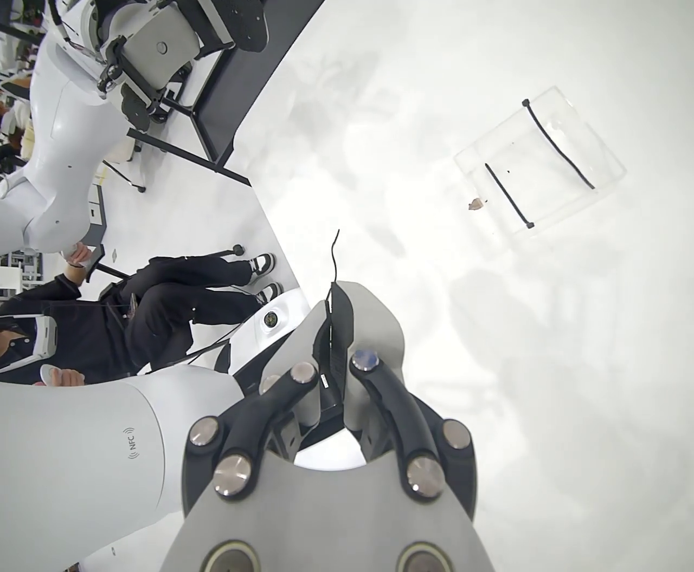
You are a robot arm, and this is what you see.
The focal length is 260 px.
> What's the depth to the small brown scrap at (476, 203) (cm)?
Looks like 26.0 centimetres.
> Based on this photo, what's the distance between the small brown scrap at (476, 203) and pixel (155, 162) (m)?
approx 2.487 metres
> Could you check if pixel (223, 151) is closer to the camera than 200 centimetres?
Yep
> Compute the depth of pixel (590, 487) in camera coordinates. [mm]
The depth is 195 millimetres.
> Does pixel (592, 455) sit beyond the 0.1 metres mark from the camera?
Yep
